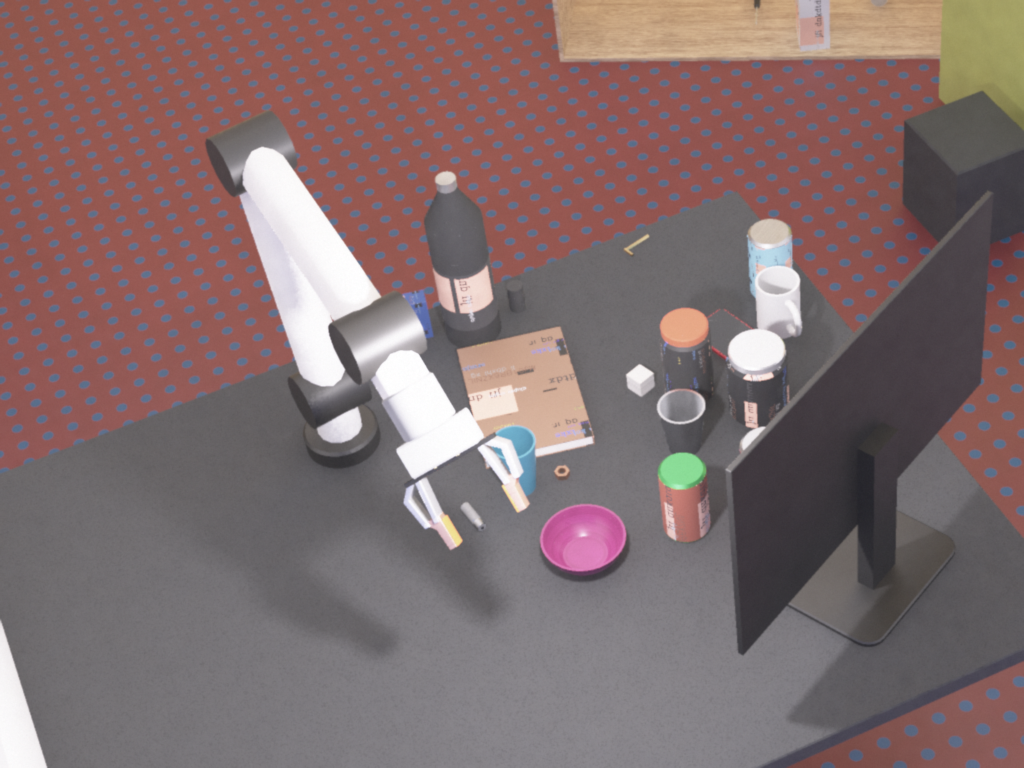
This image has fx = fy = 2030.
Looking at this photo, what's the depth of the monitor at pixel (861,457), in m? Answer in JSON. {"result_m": 2.56}
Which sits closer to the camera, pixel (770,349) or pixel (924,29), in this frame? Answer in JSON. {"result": "pixel (770,349)"}
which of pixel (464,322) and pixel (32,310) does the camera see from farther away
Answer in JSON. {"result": "pixel (32,310)"}
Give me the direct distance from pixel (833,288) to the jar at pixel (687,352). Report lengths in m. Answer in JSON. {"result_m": 1.27}
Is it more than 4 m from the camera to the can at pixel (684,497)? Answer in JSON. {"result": false}
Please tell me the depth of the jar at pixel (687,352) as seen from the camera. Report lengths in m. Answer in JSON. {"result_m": 2.93}
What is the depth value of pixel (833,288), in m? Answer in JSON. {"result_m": 4.13}
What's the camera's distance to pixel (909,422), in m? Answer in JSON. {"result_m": 2.66}
